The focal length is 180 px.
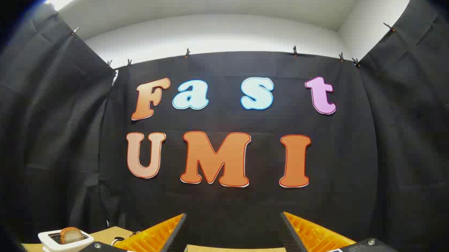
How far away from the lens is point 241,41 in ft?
5.48

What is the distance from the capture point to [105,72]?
1.25 meters

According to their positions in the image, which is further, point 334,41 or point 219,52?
point 334,41

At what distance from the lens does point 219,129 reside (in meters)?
0.97

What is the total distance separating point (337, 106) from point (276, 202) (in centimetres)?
72.7

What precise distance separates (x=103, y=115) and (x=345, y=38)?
9.902ft

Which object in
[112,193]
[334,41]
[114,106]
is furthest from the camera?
[334,41]

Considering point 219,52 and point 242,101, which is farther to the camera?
point 219,52

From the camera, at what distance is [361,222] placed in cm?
63.7

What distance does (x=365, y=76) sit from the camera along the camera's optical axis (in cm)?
89.7

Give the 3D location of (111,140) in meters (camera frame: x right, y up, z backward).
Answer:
(-0.835, -0.097, -1.119)

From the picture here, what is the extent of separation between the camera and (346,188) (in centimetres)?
73.4

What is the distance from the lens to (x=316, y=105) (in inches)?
36.65

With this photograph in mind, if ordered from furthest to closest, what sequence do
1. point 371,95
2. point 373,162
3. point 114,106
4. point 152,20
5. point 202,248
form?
point 152,20, point 114,106, point 371,95, point 373,162, point 202,248

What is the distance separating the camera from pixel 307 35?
5.565 feet

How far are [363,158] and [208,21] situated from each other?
89.26 inches

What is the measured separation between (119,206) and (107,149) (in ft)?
1.61

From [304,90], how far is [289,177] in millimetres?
594

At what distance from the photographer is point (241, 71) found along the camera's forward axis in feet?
3.60

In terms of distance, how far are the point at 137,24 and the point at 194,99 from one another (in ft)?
6.99

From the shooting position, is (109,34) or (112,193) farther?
(109,34)

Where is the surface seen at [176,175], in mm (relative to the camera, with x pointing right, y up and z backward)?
(-274, -317, -927)

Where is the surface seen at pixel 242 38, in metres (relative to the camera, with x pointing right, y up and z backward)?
(0.175, 1.089, -1.683)
